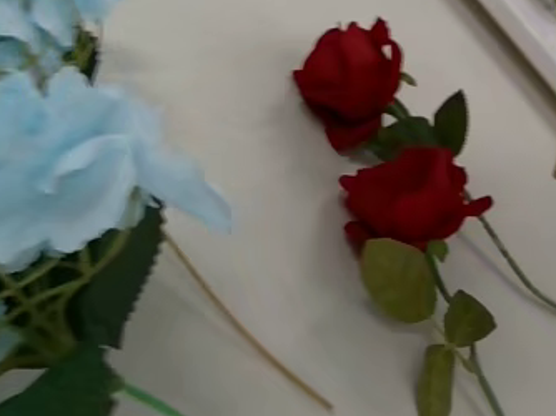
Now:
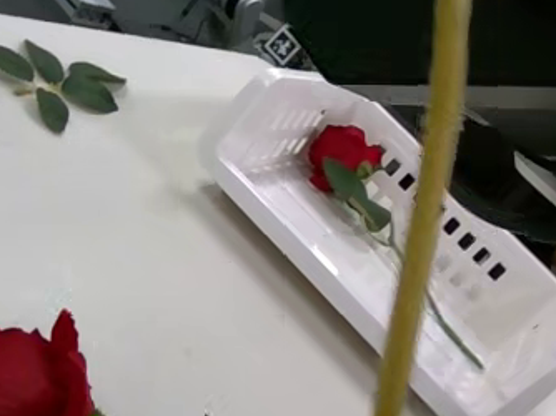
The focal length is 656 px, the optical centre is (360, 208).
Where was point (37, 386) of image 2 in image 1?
[372, 55]
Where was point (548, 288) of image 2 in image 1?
out of view
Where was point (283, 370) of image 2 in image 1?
[490, 96]
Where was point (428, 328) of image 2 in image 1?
out of view
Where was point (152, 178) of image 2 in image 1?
out of view
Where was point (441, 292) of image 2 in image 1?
out of view
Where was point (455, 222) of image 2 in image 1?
out of view
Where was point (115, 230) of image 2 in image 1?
out of view
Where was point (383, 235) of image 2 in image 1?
out of view
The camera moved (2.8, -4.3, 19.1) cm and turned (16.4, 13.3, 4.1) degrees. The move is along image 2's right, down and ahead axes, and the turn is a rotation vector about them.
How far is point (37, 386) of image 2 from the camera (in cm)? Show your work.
In image 1: (372, 55)
Lens distortion: small
With the camera's turn undone = (372, 55) rotated by (-16.4, -13.3, -4.1) degrees = (214, 250)
Shift in x = 214 - 37 = 177 px
Pixels from centre = 214 - 360 = -146 px
Depth = (focal length * move right - pixels from centre * move ahead) / shift = (656 * 2.8 - (-146) * 19.1) / 177 = (1836.8 - (-2788.6)) / 177 = 4625.4 / 177 = 26.1 cm
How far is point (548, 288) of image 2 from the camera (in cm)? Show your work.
In image 1: out of view, so can't triangulate
Estimated depth ~ 74.6 cm
